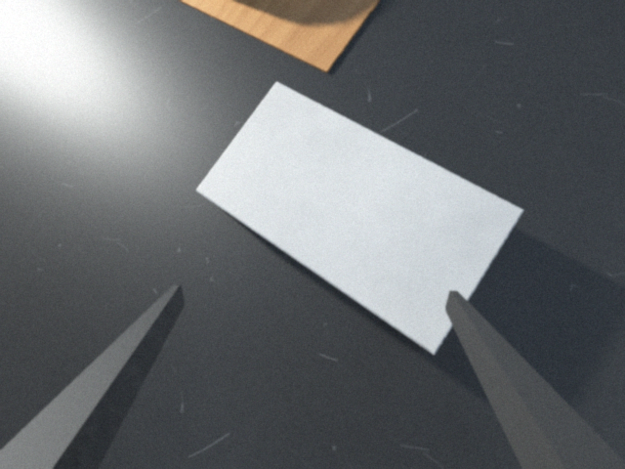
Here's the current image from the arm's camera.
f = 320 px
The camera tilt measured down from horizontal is 74 degrees.
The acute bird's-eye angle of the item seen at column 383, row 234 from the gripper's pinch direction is 34 degrees.
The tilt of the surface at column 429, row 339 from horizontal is 0 degrees.
